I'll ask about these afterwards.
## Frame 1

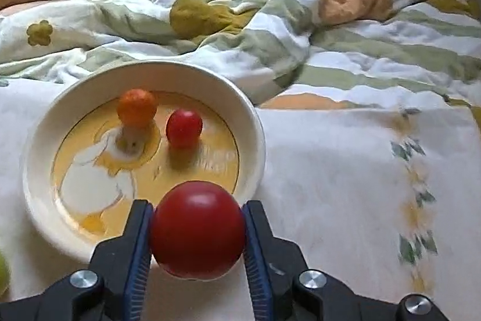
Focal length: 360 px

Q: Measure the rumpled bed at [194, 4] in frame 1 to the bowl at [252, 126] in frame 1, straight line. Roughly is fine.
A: about 49 cm
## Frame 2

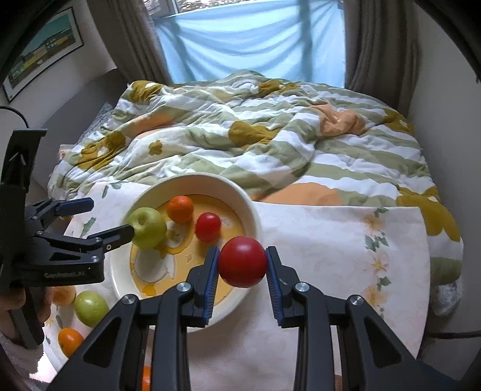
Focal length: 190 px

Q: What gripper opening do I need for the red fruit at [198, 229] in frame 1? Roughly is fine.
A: about 3 cm
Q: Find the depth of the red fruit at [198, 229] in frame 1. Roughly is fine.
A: about 10 cm
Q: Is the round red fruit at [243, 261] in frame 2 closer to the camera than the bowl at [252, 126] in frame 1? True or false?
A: true
